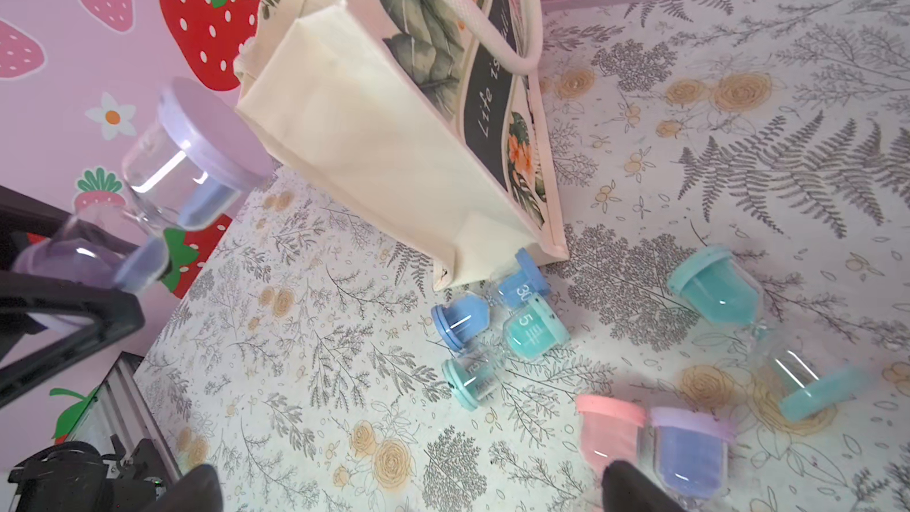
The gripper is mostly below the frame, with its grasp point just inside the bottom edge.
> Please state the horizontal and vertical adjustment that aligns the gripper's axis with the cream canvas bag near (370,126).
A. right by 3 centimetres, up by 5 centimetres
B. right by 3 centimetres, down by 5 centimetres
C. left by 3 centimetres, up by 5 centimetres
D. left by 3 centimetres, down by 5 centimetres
C.
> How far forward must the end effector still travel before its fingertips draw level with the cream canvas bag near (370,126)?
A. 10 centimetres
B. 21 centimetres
B.
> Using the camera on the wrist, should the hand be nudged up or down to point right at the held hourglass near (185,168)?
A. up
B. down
A.
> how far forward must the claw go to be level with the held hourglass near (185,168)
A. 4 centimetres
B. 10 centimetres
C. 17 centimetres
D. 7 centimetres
D.
